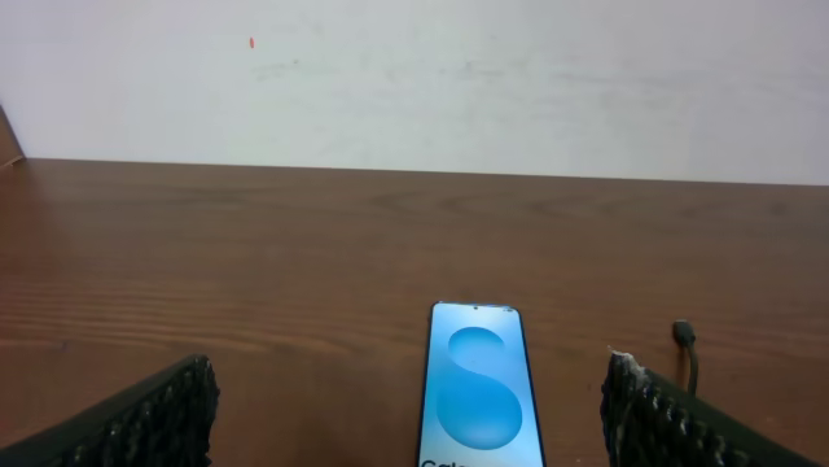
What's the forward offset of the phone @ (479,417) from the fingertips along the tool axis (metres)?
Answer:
Approximately 0.12 m.
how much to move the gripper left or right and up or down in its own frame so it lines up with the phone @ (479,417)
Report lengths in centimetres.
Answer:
Shift 4 cm right and 15 cm down.
